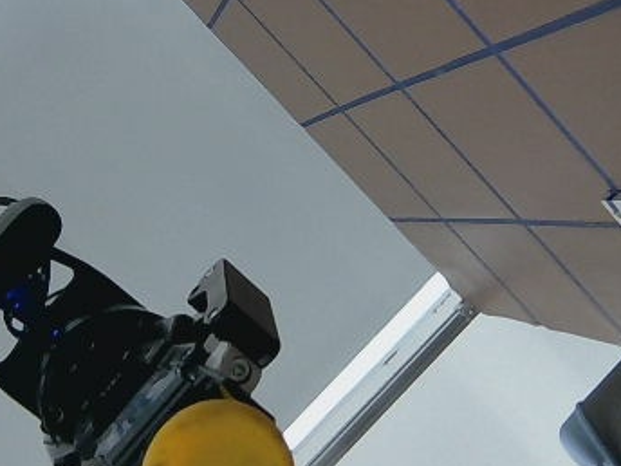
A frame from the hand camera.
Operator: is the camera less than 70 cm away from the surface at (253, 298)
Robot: yep
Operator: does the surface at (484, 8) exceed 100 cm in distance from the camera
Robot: nope
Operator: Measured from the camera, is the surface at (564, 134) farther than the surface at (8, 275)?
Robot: yep
